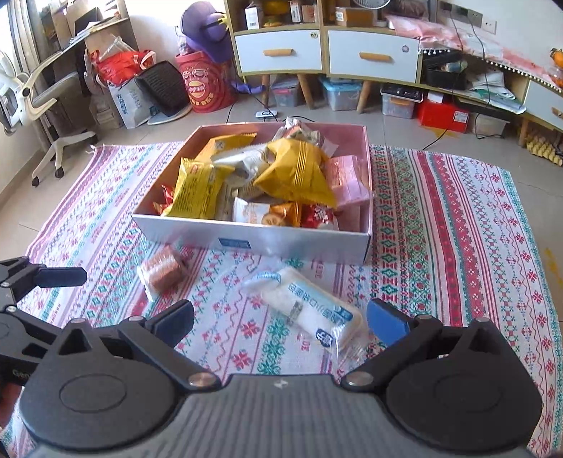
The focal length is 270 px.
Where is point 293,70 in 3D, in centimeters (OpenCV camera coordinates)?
(5.3, -68.4, 100.8)

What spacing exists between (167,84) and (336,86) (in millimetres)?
912

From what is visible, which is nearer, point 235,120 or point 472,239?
point 472,239

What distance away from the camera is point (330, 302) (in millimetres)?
201

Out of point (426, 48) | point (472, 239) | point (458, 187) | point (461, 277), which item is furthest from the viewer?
point (426, 48)

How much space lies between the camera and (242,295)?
0.241 metres

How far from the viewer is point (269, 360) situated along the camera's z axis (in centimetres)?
19.9

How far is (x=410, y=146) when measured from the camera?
92.3cm

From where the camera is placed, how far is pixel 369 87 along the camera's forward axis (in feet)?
3.319

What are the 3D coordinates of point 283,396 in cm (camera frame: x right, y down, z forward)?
(0.0, 3.6, 5.0)

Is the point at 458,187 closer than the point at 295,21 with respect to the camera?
Yes

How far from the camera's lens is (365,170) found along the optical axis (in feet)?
0.950

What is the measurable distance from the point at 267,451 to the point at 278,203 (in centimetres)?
23.4

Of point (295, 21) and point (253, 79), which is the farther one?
point (253, 79)

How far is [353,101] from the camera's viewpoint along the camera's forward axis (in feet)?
3.597

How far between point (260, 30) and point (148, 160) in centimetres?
85.2

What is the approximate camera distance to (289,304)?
21.5cm

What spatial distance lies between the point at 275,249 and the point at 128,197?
0.887ft

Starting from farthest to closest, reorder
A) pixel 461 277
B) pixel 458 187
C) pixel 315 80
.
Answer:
pixel 315 80 > pixel 458 187 > pixel 461 277

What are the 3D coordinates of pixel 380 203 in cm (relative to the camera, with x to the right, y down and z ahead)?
(11.8, -3.1, 30.1)

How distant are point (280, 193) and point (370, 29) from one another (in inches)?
38.34

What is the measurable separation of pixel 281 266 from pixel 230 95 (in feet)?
4.246

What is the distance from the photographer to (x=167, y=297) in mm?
251
